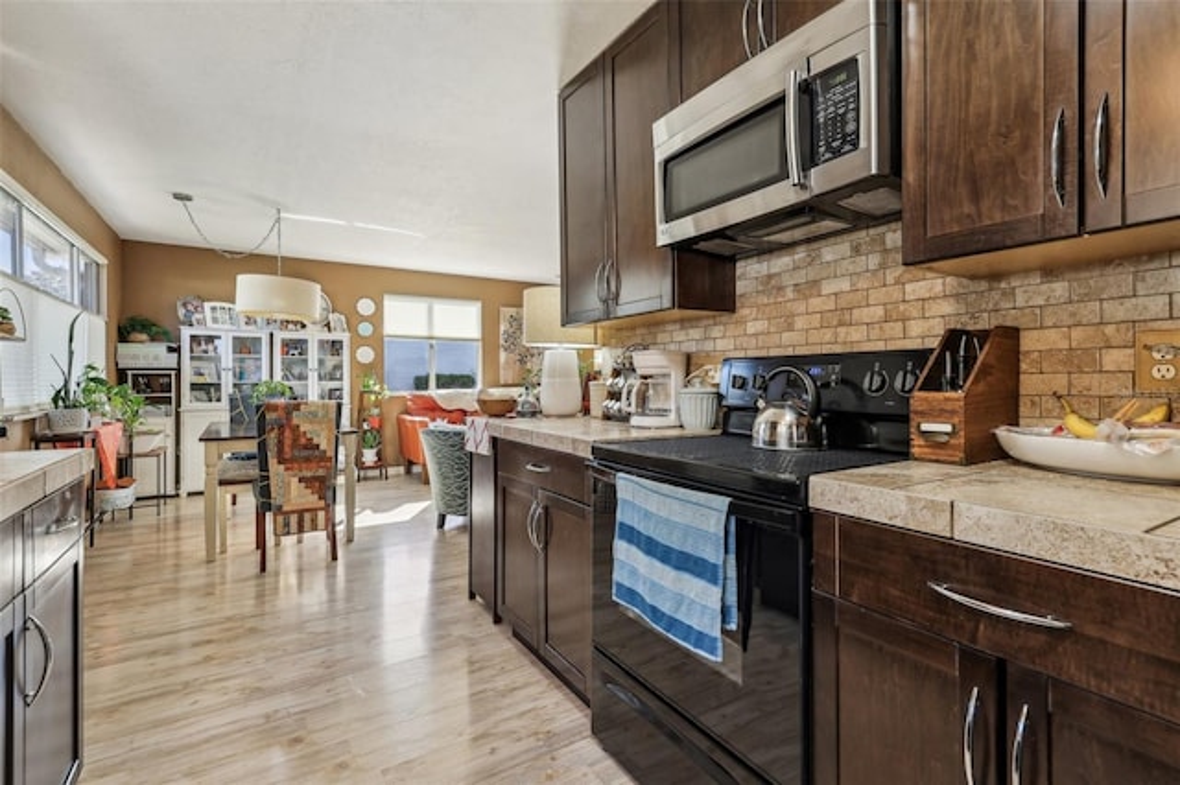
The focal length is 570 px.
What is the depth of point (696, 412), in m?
1.977
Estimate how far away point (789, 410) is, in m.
1.475
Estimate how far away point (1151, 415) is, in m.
1.062
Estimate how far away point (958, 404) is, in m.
1.221
